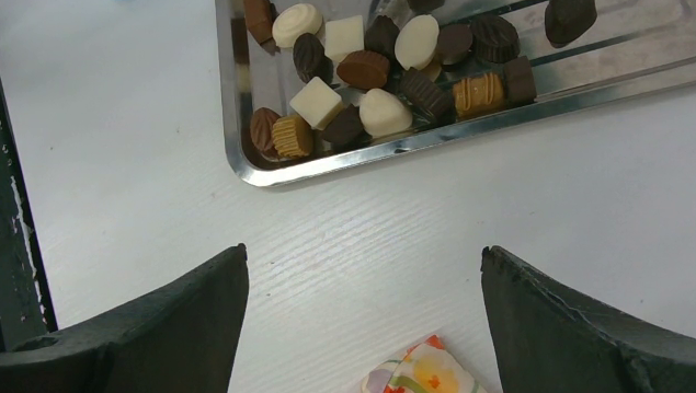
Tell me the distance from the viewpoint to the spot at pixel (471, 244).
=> From the viewpoint of this photo, the spot at pixel (471, 244) is 28 cm away.
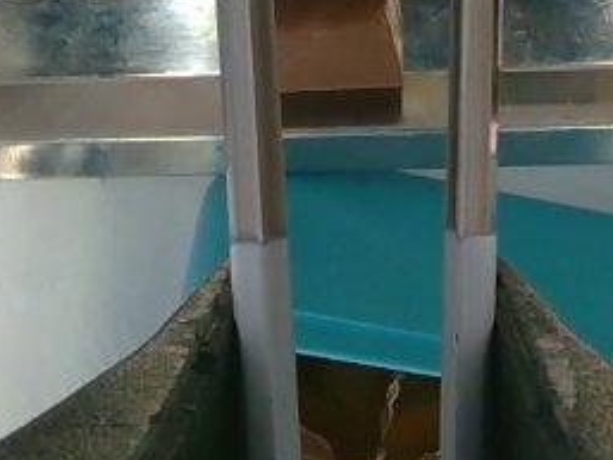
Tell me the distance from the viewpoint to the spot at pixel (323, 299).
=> From the viewpoint of this photo, the spot at pixel (323, 299) is 21 cm away.
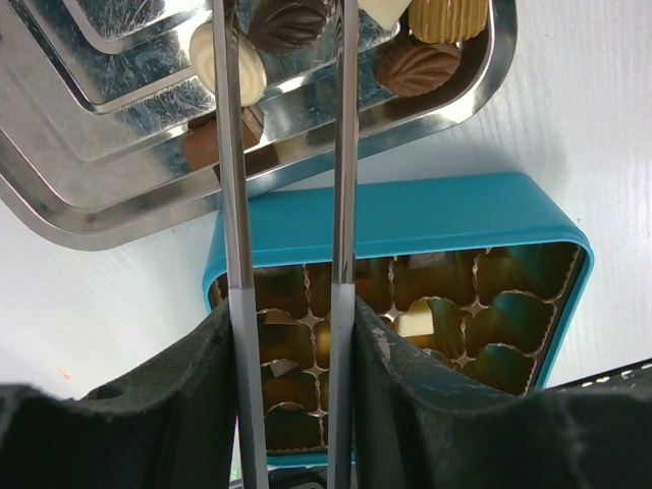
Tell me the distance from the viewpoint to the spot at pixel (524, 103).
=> From the viewpoint of this photo, the spot at pixel (524, 103) is 22 cm away.
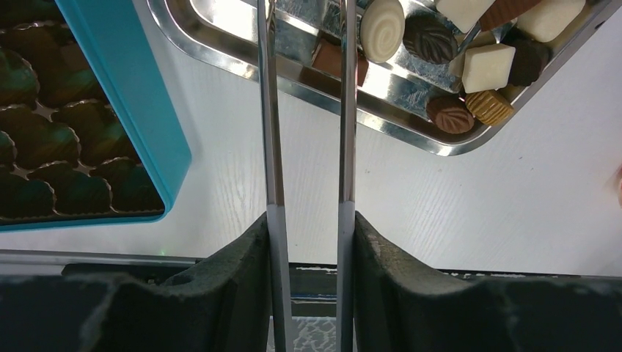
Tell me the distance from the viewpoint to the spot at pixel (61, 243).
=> From the viewpoint of this photo, the spot at pixel (61, 243) is 34 cm away.
